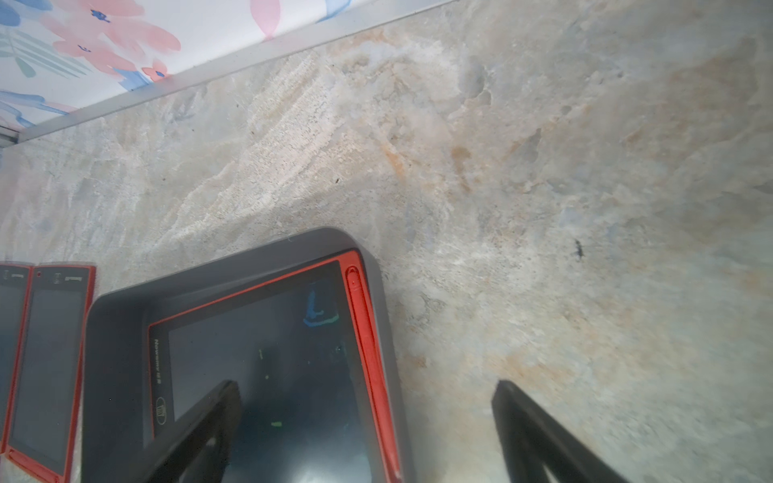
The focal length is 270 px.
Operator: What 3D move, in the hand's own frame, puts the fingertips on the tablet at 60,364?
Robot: 35.5 centimeters to the left, 16.9 centimeters down and 15.2 centimeters forward
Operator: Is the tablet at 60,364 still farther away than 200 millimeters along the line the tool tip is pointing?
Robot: No
